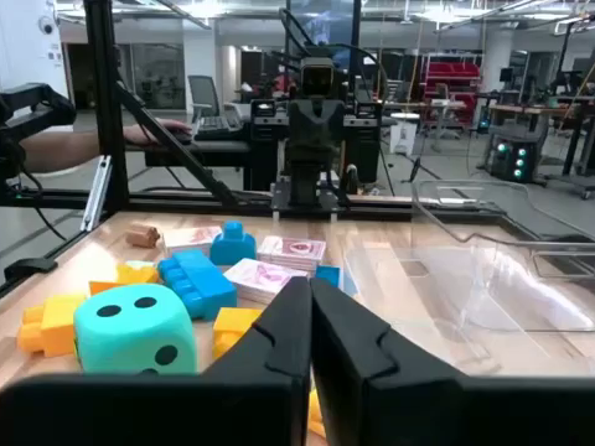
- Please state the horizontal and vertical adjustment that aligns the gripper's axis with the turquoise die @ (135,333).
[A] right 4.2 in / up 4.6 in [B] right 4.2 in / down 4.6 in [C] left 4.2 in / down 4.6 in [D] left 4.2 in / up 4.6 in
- [C] left 4.2 in / down 4.6 in
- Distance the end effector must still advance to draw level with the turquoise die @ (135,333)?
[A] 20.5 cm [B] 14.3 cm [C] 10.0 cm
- [B] 14.3 cm
